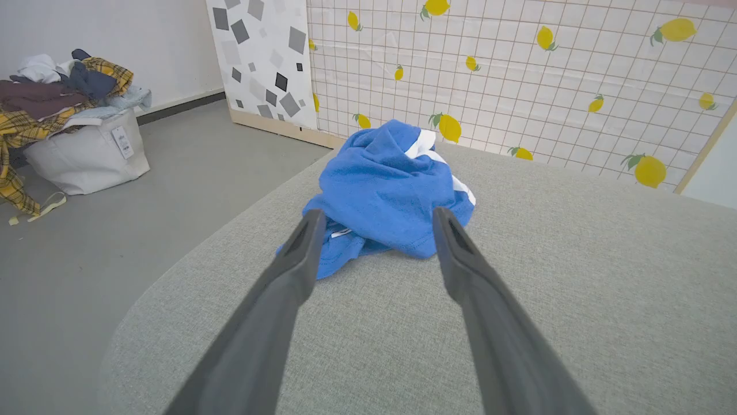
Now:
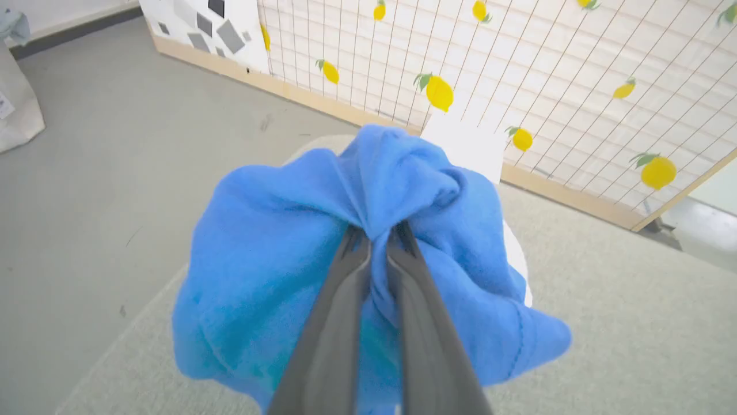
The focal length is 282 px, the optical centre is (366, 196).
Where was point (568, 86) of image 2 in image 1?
[549, 109]
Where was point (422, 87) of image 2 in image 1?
[436, 125]
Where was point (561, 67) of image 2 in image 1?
[540, 94]
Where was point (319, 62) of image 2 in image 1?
[355, 116]
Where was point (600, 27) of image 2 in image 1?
[562, 62]
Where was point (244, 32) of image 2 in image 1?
[300, 100]
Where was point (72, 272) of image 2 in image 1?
[168, 258]
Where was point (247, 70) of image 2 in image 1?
[300, 129]
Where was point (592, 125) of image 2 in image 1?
[578, 137]
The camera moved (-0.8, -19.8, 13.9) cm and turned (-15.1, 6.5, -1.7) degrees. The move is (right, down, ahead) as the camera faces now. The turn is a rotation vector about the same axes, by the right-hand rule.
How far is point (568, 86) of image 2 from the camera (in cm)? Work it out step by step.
Same point in image 1: (549, 109)
Lens distortion: small
With the camera's turn undone = (549, 109) rotated by (15.1, -6.5, 1.7) degrees = (529, 34)
Parallax in y = 34 - 86 = -52 px
Pixels from centre = 34 - 196 = -162 px
Depth = (focal length · move down - pixels from centre · move ahead) / parallax = (282 · (-19.8) - (-162) · 13.9) / (-52) = (-5583.6 - (-2251.8)) / (-52) = -3331.8 / (-52) = 64.1 cm
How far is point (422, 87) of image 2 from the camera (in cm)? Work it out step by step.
Same point in image 1: (436, 125)
Lens distortion: small
With the camera's turn undone = (436, 125) rotated by (15.1, -6.5, 1.7) degrees = (412, 43)
Parallax in y = 43 - 87 = -44 px
Pixels from centre = 43 - 196 = -153 px
Depth = (focal length · move down - pixels from centre · move ahead) / parallax = (282 · (-19.8) - (-153) · 13.9) / (-44) = (-5583.6 - (-2126.7)) / (-44) = -3456.9 / (-44) = 78.6 cm
